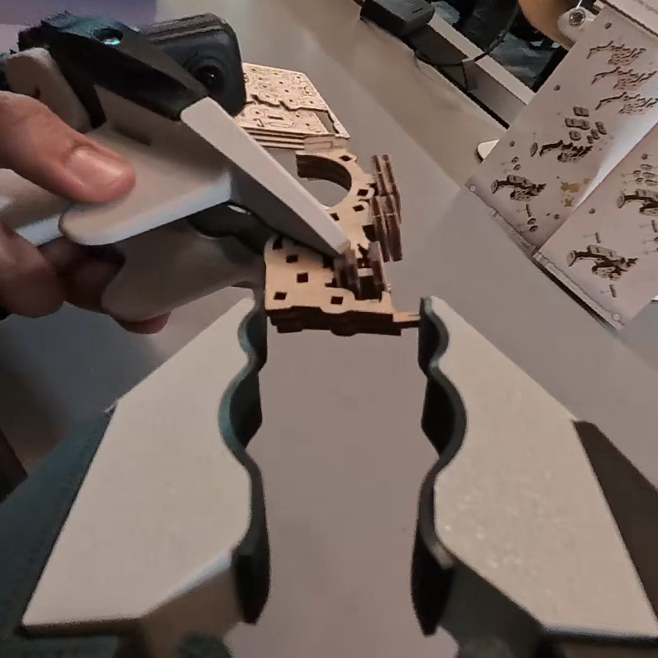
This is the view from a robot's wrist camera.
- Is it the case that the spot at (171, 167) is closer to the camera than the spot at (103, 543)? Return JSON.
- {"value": false}
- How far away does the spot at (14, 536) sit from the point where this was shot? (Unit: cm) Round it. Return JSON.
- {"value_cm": 7}
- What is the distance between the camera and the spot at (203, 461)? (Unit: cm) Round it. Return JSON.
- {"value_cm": 8}
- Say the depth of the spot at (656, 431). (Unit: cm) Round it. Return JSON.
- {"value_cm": 36}
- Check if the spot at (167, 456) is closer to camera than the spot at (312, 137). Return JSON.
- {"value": true}
